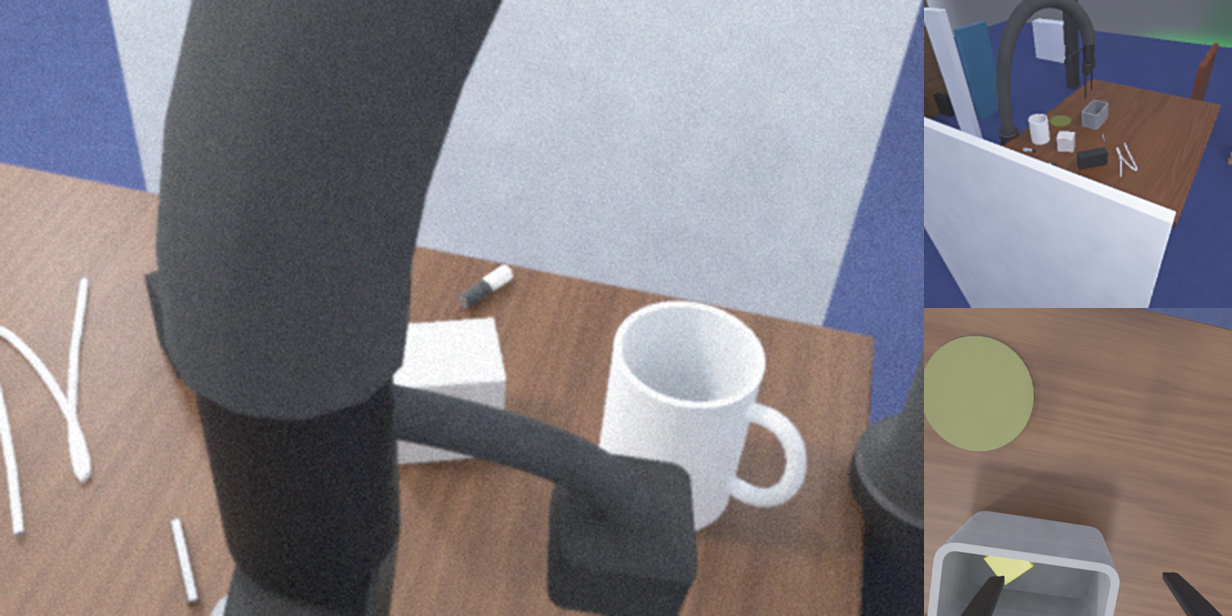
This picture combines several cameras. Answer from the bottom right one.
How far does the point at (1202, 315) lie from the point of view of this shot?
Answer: 102 centimeters
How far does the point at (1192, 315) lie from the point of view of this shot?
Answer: 102 centimeters
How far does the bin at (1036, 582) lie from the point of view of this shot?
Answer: 26 centimeters
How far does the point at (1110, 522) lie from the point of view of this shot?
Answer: 27 centimeters
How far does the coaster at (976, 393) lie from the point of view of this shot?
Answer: 24 centimeters
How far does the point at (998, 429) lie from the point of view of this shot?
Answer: 24 centimeters
